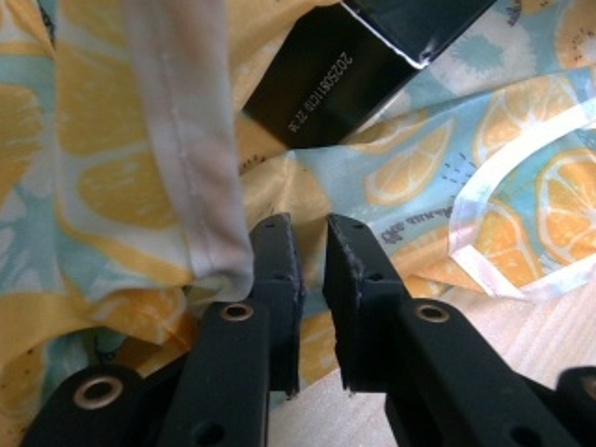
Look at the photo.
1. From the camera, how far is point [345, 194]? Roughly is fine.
About 0.11 metres from the camera.
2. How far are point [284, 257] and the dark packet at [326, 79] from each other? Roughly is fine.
That's roughly 0.05 metres.
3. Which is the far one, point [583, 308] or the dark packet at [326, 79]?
It's point [583, 308].
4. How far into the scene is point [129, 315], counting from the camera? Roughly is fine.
0.07 metres from the camera.
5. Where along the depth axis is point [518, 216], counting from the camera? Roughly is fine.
The camera is 0.13 metres from point [518, 216].
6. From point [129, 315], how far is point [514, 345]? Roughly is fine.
Roughly 0.11 metres.
